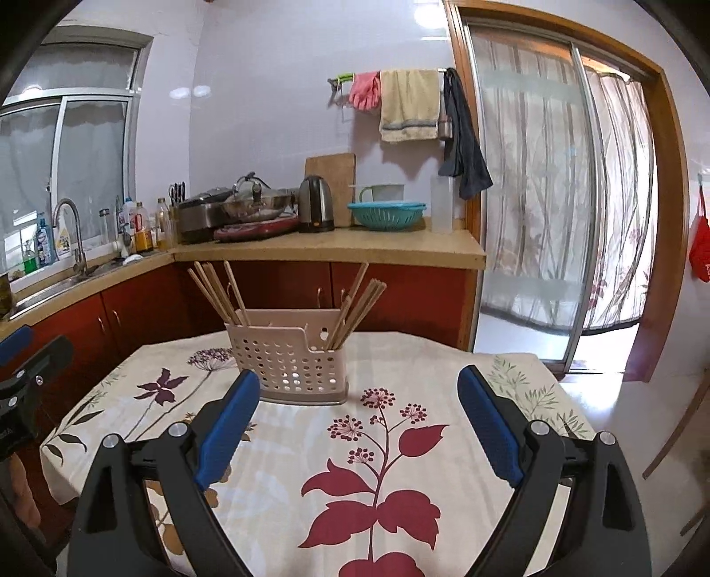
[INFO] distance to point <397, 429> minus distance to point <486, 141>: -30 inches.
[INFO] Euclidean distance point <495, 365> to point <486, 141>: 47 inches.
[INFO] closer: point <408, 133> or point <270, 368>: Point <270, 368>.
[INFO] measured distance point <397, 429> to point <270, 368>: 9 inches.
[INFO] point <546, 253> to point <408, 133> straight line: 37 inches.
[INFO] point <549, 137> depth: 38 inches.
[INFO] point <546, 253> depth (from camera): 47 inches.
